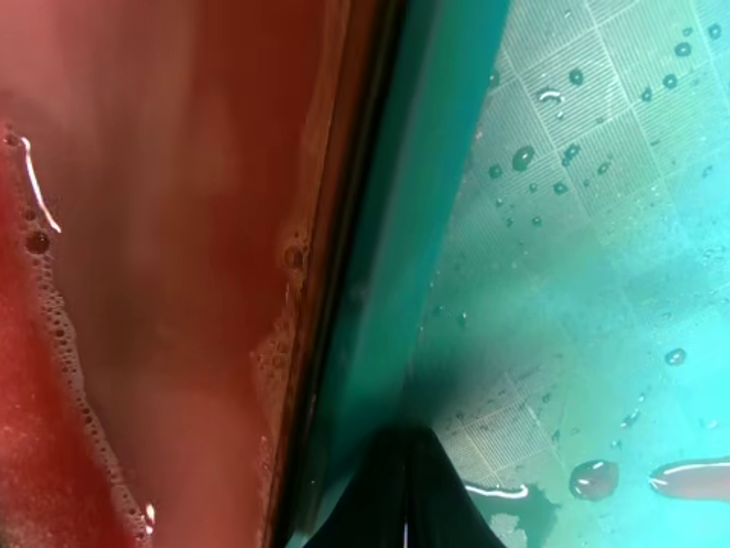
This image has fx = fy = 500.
The actual distance between pixel (519, 259) and pixel (338, 181) is close to 3 cm.
The picture puts pixel (368, 209) at a depth of 8 cm.
In camera coordinates, pixel (499, 57) has a depth of 7 cm.
Pixel (469, 259) has a depth from the camera of 8 cm.
Relative to the camera, pixel (2, 282) sits at a depth of 9 cm.
Measured point to point, pixel (131, 303) and pixel (469, 259) are 6 cm apart.
From where the picture was taken, pixel (519, 259) is about 8 cm away.
The picture puts pixel (338, 181) at a depth of 8 cm.
